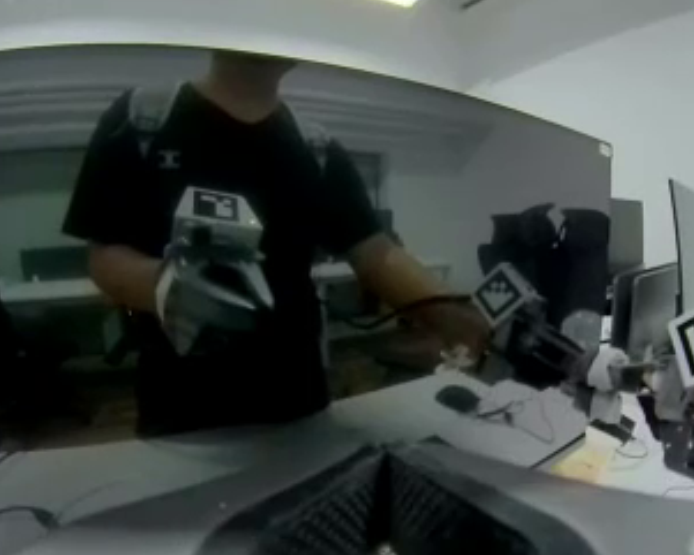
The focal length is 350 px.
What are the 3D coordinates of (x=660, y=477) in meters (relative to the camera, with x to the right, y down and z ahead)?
(0.466, 0.307, 0.361)

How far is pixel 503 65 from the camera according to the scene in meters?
2.727

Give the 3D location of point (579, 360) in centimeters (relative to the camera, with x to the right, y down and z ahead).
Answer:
(25.2, 9.1, 32.5)

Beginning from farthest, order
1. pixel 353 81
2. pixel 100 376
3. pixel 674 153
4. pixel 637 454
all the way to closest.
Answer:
pixel 674 153 → pixel 637 454 → pixel 353 81 → pixel 100 376

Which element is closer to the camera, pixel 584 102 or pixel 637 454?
pixel 637 454

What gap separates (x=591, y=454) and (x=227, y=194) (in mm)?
539

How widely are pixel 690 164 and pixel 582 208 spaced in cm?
223.9

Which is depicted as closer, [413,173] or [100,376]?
[100,376]

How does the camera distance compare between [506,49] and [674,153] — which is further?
[506,49]

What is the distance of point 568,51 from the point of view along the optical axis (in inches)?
83.21

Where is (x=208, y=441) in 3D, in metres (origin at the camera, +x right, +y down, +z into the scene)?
(-0.079, 0.093, 0.181)

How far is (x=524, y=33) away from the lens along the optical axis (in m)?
2.472

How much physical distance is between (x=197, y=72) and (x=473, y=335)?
24.8 centimetres

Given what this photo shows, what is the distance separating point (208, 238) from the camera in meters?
0.172

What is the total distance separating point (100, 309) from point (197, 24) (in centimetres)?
306.0

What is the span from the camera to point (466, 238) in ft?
0.776

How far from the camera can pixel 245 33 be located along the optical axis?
2.399 meters

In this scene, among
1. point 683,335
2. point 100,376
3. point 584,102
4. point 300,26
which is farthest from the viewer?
point 300,26

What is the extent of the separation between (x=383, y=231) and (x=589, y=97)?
2.807m

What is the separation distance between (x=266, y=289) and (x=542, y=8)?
11.640 feet

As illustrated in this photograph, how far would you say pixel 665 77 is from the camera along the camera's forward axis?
1494mm

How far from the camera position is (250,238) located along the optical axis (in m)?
0.180

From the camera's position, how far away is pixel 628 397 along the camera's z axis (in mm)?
592
